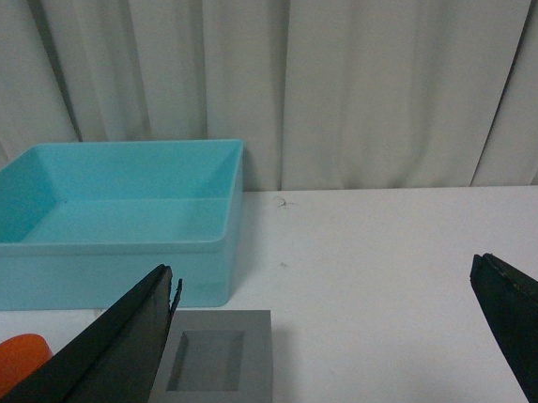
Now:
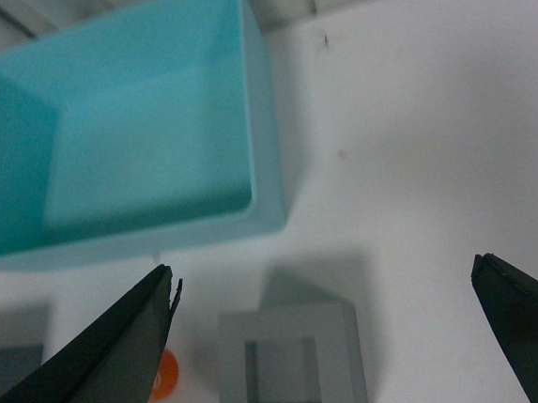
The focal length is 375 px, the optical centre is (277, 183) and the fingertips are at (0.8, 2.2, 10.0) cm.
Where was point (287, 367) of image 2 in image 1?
[213, 362]
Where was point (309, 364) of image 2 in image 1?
[233, 360]
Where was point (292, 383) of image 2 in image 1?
[213, 374]
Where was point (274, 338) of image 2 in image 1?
[210, 331]
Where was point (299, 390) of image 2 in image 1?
[219, 380]
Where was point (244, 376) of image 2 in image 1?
[172, 363]
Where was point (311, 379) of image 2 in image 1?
[231, 372]
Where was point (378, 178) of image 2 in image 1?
[308, 282]
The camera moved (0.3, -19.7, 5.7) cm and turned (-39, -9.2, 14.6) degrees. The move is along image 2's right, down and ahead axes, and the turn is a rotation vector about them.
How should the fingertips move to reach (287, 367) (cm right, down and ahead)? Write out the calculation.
Same point in image 1: (213, 362)
Lens distortion: small
Without the rotation = (213, 362) rotated by (39, 9.2, -14.6) degrees = (289, 97)
Disparity in y = 97 − 367 = -270 px
Pixels from centre = 97 − 183 = -86 px
Depth = (focal length × move down − pixels from centre × move ahead) ÷ disparity = (375 × (-19.7) − (-86) × 5.7) ÷ (-270) = (-7387.5 − (-490.2)) ÷ (-270) = -6897.3 ÷ (-270) = 25.5 cm
Right of the camera = (x − centre x) × depth ÷ focal length = (287 − 277) × 25.5 ÷ 375 = 0.7 cm
Down from the camera = (y − centre y) × depth ÷ focal length = (367 − 183) × 25.5 ÷ 375 = 12.5 cm
Offset = (right, down, depth) − fingertips = (0.7, 12.5, 25.5) − (0.8, 2.2, 10.0) = (-0.1, 10.3, 15.5) cm
If I closed now, would that point be between the fingertips? no
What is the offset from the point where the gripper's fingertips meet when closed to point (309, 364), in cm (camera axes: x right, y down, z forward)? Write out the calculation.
Same point in image 1: (233, 360)
Lens distortion: small
Without the rotation = (233, 360) rotated by (39, 9.2, -14.6) degrees = (307, 91)
Disparity in y = 91 − 364 = -273 px
Pixels from centre = 91 − 183 = -92 px
Depth = (focal length × move down − pixels from centre × move ahead) ÷ disparity = (375 × (-19.7) − (-92) × 5.7) ÷ (-273) = (-7387.5 − (-524.4)) ÷ (-273) = -6863.1 ÷ (-273) = 25.1 cm
Right of the camera = (x − centre x) × depth ÷ focal length = (309 − 277) × 25.1 ÷ 375 = 2.1 cm
Down from the camera = (y − centre y) × depth ÷ focal length = (364 − 183) × 25.1 ÷ 375 = 12.1 cm
Offset = (right, down, depth) − fingertips = (2.1, 12.1, 25.1) − (0.8, 2.2, 10.0) = (1.3, 9.9, 15.1) cm
If I closed now, would that point be between the fingertips? no
